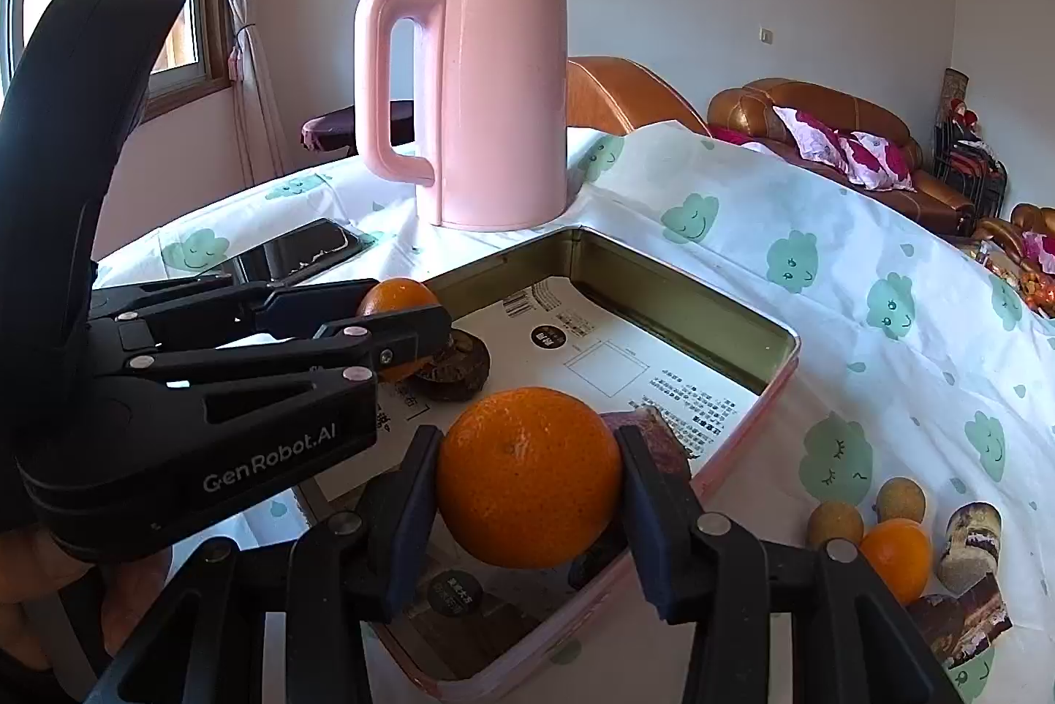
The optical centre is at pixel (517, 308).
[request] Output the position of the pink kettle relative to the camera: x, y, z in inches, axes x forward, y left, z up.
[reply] (13.1, 1.1, 4.7)
